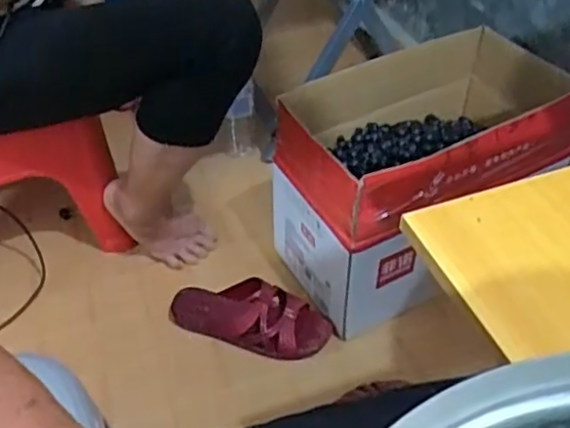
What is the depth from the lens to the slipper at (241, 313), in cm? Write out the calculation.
Opposite edges: (179, 290), (328, 340)
Real size across the view: about 23.7 cm
Size in pixels = sqrt((328 - 179)^2 + (340 - 290)^2) = 157 px
Focal length: about 640 px
Distance from the camera = focal length * real size / size in pixels = 640 * 23.7 / 157 = 96.6 cm
